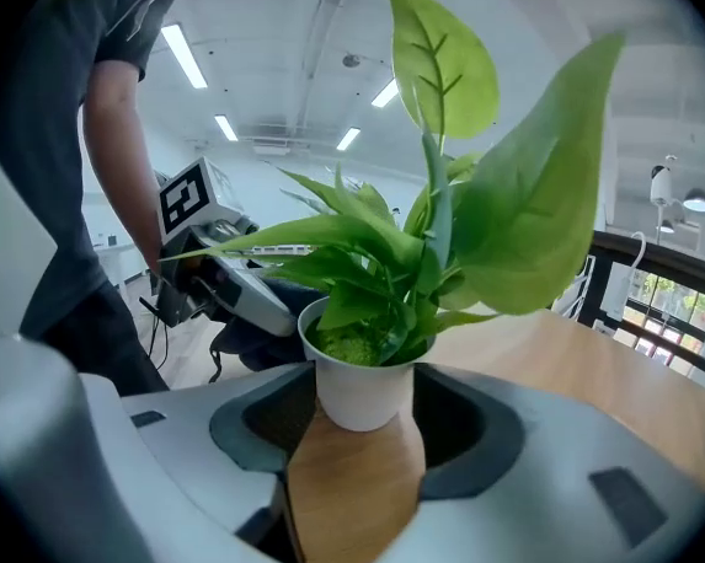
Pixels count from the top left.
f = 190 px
[request] What distance separates point 421,160 from the camera?
(A) 6.9 m
(B) 3.1 m
(C) 4.6 m
[reply] (C)
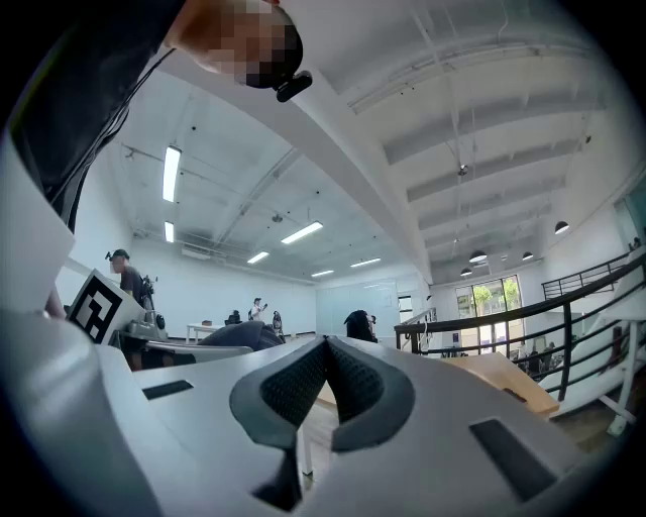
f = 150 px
[request] What distance separates point 286,184 from the camera?
(A) 2.7 m
(B) 1.9 m
(C) 0.9 m
(D) 1.3 m
[reply] (A)
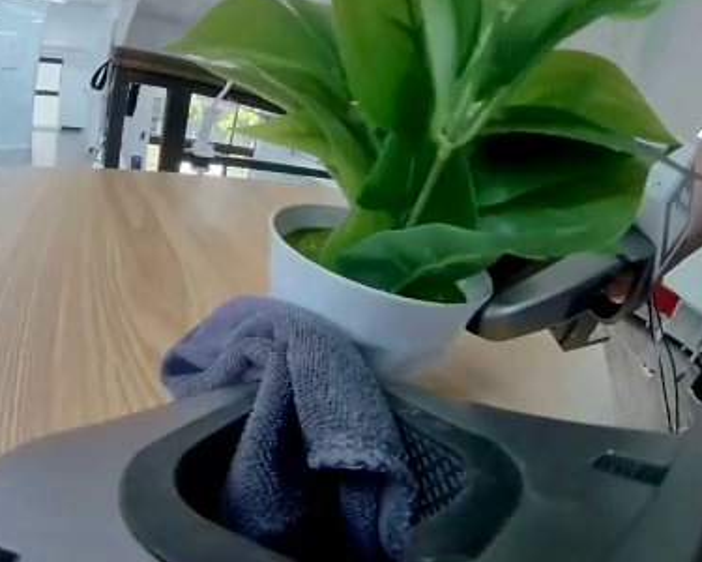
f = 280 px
[request] What distance separates point 182,64 from the camera?
(A) 0.5 m
(B) 0.7 m
(C) 0.3 m
(D) 1.1 m
[reply] (A)
